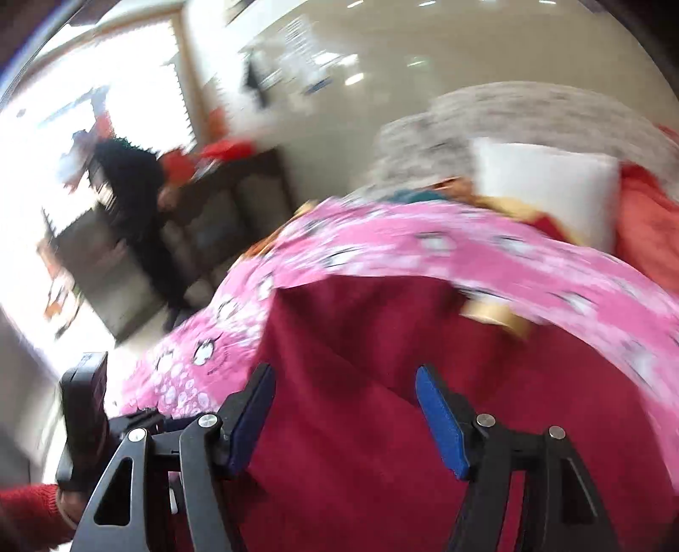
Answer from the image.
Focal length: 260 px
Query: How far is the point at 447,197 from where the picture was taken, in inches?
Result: 22.8 in
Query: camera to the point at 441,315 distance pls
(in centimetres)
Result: 18.6 cm
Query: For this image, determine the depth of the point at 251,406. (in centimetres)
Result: 8.2 cm
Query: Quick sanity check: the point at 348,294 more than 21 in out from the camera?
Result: No
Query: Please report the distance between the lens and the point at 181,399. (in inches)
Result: 10.0 in
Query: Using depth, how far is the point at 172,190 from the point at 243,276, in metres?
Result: 1.172 m
